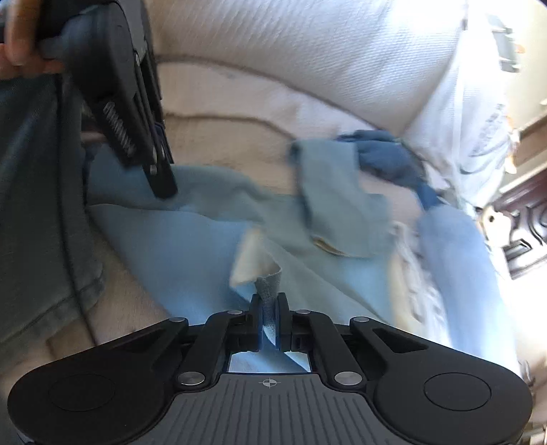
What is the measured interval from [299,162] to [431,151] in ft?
1.671

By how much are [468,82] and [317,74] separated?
19.54 inches

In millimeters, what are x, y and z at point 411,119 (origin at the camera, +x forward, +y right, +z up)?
(511, 306, 231)

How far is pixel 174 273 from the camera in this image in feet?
0.591

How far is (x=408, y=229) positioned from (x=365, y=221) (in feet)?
0.271

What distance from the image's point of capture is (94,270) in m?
0.148

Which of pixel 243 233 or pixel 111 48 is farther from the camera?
pixel 243 233

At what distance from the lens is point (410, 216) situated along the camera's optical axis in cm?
41.7

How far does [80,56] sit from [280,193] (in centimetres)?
22.5

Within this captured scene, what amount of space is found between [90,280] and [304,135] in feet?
0.963

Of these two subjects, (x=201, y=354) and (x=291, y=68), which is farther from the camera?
(x=291, y=68)

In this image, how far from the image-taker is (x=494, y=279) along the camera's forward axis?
1.026 ft

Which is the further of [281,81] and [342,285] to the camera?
[281,81]

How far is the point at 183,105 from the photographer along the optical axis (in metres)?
0.247

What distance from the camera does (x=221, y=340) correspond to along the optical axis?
7.3 centimetres

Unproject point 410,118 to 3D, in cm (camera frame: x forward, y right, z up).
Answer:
(49.9, 29.6, 22.8)

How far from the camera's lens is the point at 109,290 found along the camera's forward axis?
0.157 metres

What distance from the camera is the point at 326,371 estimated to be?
0.058 meters

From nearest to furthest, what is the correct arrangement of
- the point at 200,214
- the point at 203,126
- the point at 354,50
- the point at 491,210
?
the point at 200,214, the point at 203,126, the point at 354,50, the point at 491,210

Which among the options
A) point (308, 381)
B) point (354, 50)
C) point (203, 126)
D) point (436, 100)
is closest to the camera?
point (308, 381)

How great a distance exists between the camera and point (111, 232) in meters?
0.171

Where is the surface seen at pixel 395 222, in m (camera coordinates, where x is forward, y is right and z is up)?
(0.371, 0.182, 0.002)

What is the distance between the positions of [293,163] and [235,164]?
83mm
